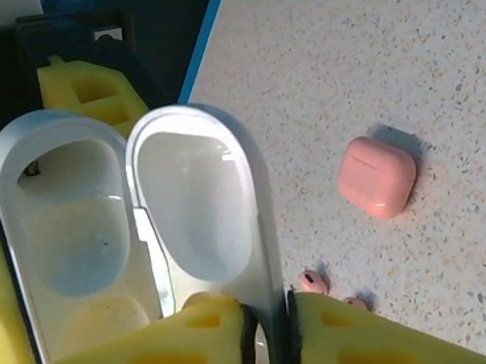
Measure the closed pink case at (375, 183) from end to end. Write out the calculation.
Real span ~ 4.5 cm
Edge pixels: (367, 213), (387, 143)
Span in pixels = sqrt((387 - 367)**2 + (213 - 143)**2) = 73 px
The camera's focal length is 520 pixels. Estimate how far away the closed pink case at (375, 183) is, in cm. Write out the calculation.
Depth = focal length * real span / span in pixels = 520 * 4.5 / 73 = 32.1 cm
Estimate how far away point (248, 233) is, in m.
0.081
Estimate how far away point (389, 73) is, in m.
0.363
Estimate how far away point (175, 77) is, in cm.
78.6
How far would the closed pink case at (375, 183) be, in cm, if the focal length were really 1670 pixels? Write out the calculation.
Depth = focal length * real span / span in pixels = 1670 * 4.5 / 73 = 102.9 cm
